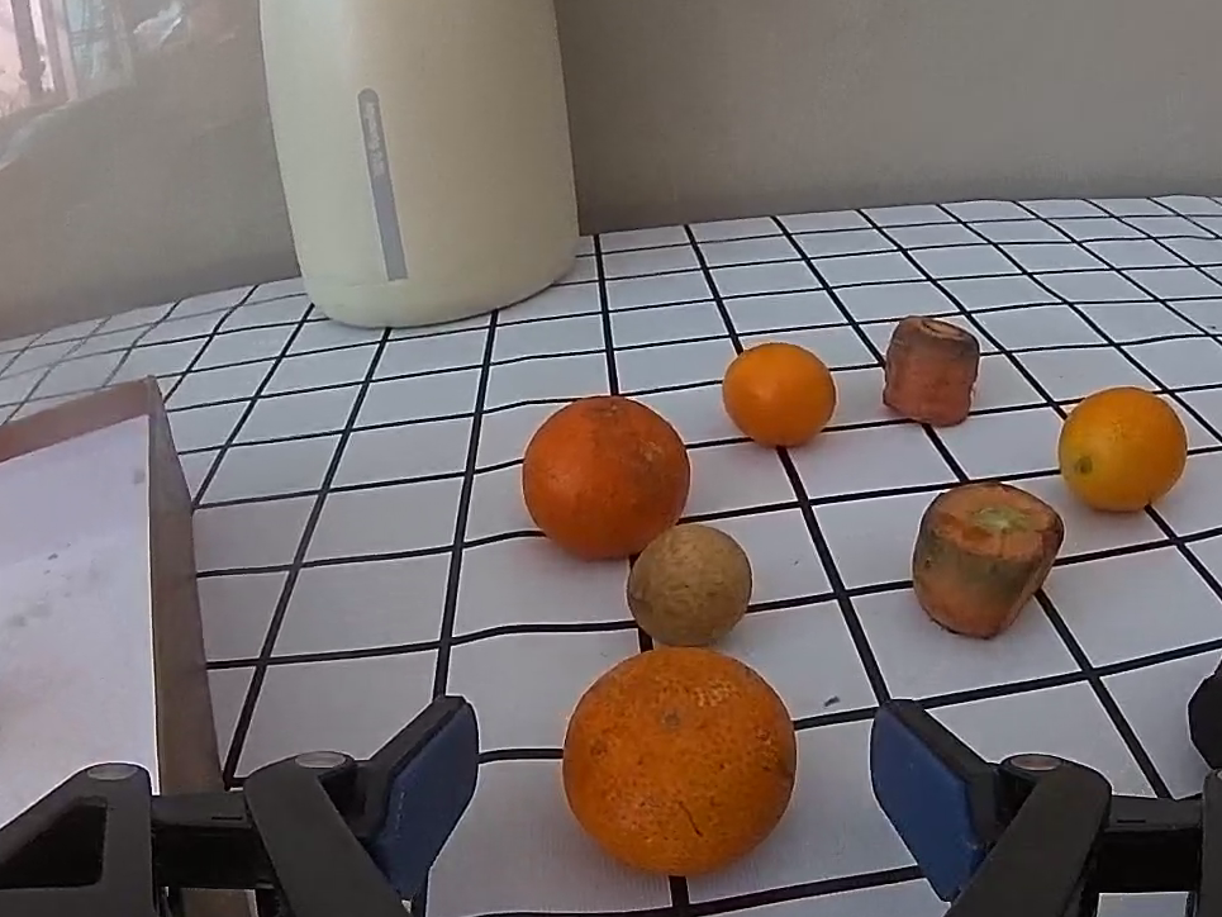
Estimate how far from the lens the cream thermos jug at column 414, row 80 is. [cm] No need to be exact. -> 34
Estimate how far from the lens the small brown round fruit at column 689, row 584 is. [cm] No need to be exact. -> 20
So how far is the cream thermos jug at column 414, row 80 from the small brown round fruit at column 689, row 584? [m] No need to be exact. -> 0.25
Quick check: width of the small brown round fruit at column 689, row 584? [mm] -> 27
